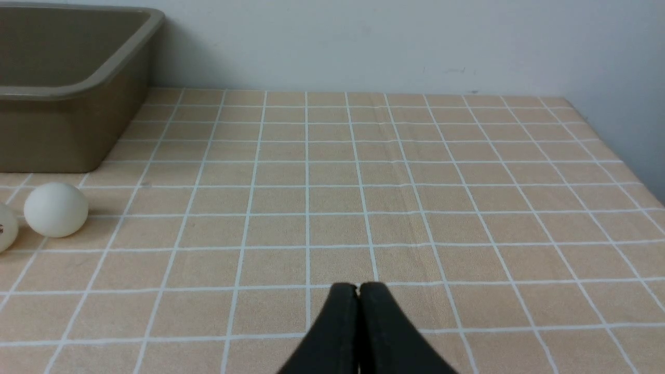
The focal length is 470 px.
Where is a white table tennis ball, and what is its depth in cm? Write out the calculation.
Position in the image: (56, 203)
Edges: (56, 182), (56, 237)
Span in the image = 237 - 182 = 55 px
Actual span ≈ 4.0 cm
Distance = focal length * actual span / span in the image = 470 * 4.0 / 55 = 34.2 cm
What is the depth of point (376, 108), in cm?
54.7
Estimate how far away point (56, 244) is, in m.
0.34
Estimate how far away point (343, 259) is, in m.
0.34
